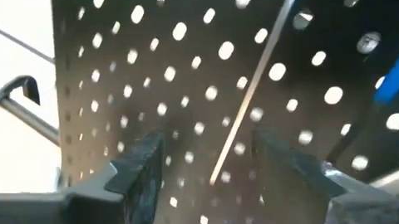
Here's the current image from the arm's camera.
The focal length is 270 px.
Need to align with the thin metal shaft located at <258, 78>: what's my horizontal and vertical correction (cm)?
2.4 cm to the right, then 1.8 cm up
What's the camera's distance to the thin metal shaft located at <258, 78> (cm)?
12.5 cm
